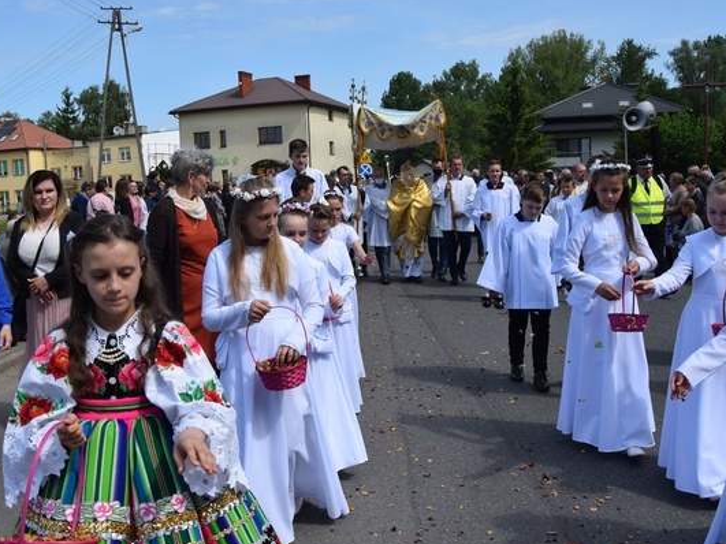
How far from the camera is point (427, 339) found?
11.3 metres

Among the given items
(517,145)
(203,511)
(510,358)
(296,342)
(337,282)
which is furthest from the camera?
(517,145)

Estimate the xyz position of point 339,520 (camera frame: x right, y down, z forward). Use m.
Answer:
(-0.14, 1.54, 5.23)

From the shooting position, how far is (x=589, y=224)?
656 cm

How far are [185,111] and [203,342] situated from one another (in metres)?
70.1

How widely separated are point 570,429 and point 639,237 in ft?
5.29

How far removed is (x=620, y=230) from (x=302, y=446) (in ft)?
10.1

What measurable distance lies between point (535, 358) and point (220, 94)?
69412mm

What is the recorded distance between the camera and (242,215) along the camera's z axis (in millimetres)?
4939

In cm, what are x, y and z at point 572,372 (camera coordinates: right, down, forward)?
(164, 79, 670)

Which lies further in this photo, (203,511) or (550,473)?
(550,473)

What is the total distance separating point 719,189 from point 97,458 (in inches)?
181

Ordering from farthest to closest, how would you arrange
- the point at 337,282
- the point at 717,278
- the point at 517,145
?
the point at 517,145, the point at 337,282, the point at 717,278

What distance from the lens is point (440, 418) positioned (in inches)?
295

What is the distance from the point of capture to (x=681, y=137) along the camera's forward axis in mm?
51167

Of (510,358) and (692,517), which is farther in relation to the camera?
(510,358)

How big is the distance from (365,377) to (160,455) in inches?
253

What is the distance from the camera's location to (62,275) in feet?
21.2

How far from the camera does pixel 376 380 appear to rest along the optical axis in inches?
359

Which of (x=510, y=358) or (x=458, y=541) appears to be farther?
(x=510, y=358)

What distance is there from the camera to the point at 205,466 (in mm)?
2687

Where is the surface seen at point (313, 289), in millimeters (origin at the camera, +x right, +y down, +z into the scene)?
(-296, 103, 5087)

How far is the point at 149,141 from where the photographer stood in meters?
79.2
